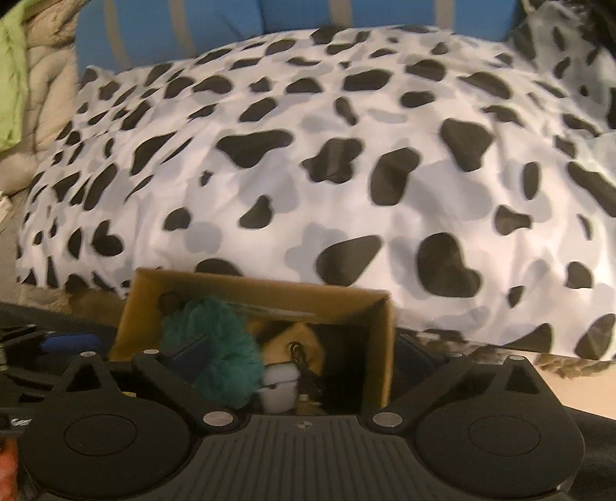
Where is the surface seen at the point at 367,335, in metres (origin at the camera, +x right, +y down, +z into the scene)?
(0.064, 0.068, 0.282)

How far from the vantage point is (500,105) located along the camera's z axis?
0.289 metres

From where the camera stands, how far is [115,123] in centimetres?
48.4

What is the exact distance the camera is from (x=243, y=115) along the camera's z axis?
15.04 inches

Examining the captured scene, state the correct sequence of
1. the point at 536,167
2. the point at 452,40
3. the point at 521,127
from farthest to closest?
1. the point at 452,40
2. the point at 521,127
3. the point at 536,167

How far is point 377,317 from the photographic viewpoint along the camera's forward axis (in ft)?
0.782

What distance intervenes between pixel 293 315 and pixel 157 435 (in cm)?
24.0

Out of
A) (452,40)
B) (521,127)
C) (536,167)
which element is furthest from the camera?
(452,40)

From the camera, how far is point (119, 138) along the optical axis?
17.54 inches

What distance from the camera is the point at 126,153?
39.4 centimetres

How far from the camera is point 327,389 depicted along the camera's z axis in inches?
11.48

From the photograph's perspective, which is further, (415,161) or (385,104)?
(385,104)

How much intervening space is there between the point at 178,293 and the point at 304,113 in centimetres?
28.1

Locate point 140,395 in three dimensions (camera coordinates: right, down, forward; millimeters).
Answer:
(-49, 38, 70)

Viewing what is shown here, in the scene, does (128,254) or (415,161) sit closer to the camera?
(415,161)

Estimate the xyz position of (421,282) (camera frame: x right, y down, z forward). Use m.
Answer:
(0.110, 0.014, 0.256)

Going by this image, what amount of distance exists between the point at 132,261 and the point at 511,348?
48.9 centimetres

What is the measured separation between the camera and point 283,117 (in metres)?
0.357

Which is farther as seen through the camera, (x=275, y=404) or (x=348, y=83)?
(x=348, y=83)

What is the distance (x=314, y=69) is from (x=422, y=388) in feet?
1.652

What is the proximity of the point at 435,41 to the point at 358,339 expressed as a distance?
523 mm

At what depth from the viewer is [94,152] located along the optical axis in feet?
1.454

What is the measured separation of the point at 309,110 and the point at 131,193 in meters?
0.265
